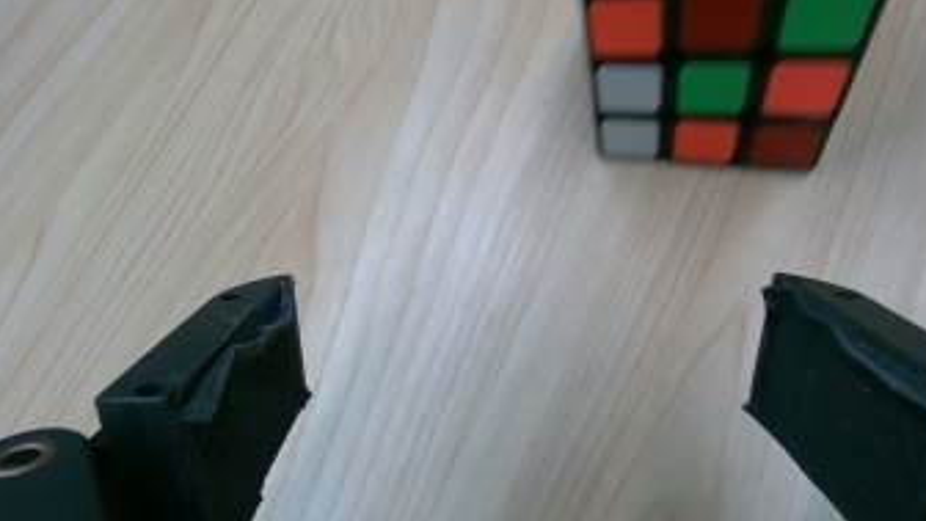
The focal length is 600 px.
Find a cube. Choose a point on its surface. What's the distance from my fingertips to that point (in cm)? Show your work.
Where the fingertips would meet: pixel (541, 336), depth ≈ 11.2 cm
Cube: pixel (728, 75), depth ≈ 13.3 cm
Forward = object depth - fingertip depth = 13.3 - 11.2 = 2.1 cm
Right of the fingertips ≈ 4.4 cm
Down from the fingertips ≈ -5.8 cm
Total distance = sqrt(forward^2 + right^2 + down^2) = sqrt(2.1^2 + 4.4^2 + (-5.8)^2) = 7.6 cm
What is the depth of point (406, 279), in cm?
16.9
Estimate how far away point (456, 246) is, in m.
0.170
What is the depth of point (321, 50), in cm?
21.6
